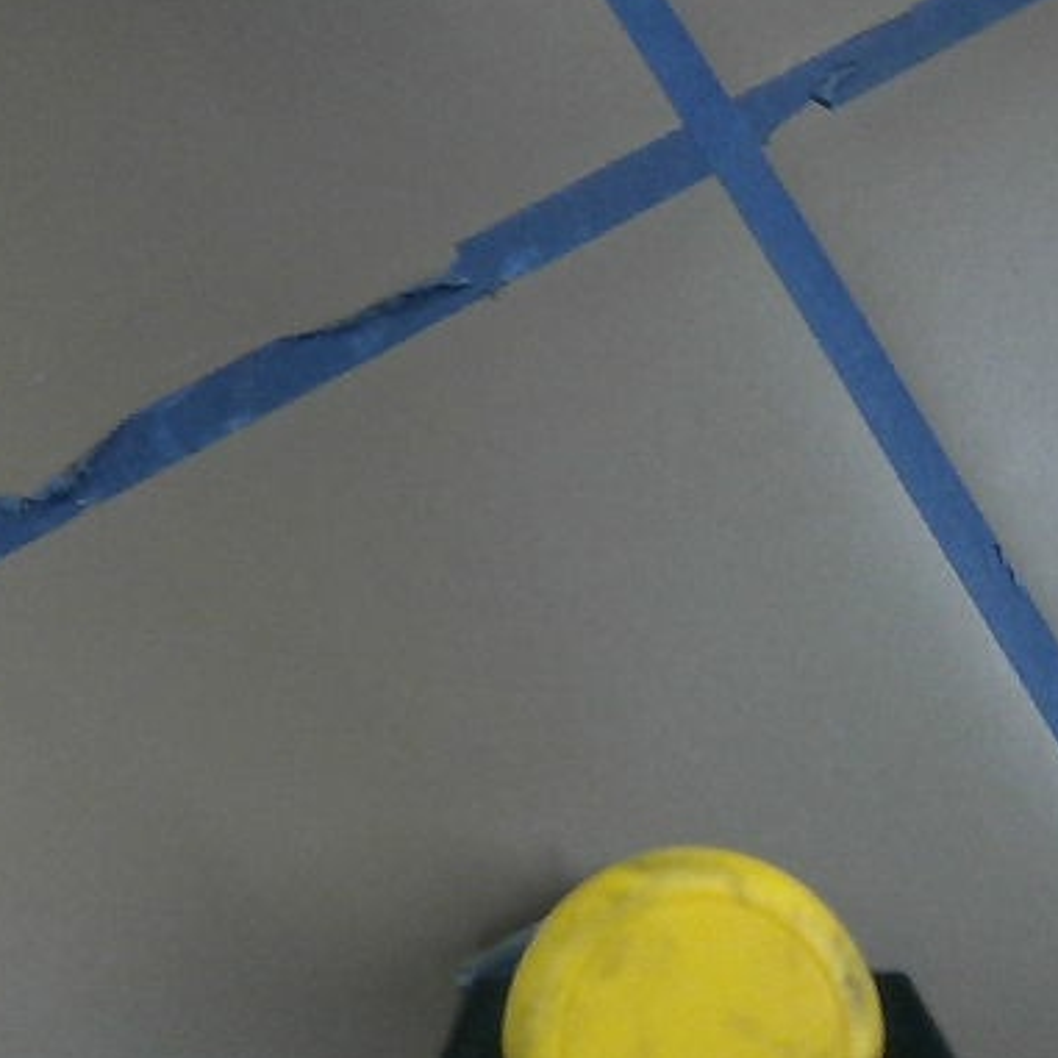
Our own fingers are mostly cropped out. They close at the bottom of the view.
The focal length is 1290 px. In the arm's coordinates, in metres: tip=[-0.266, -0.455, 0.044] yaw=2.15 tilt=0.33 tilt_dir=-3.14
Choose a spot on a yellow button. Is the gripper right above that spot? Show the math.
Yellow button: pixel (690, 1023)
Spot straight below the gripper: (683, 1050)
Gap right in the image ≈ -0.005 m
Gap up in the image ≈ 0.007 m
Image right, in the arm's axes = (cos(yaw), sin(yaw)) = (cos(2.15), sin(2.15)) = (-0.547, 0.837)
Image up, in the arm's axes = (-sin(yaw), cos(yaw)) = (-0.837, -0.547)
Move = gap right × image right + gap up × image up = -0.005 × (-0.547, 0.837) + 0.007 × (-0.837, -0.547) = (-0.003, -0.008) m
Goal = tip + move = (-0.266, -0.455) + (-0.003, -0.008) = (-0.269, -0.463) m
Length of the move = √((-0.003)² + (-0.008)²) = 0.009 m
Lined up (within 0.02 m)? 0.009 < 0.02, so yes
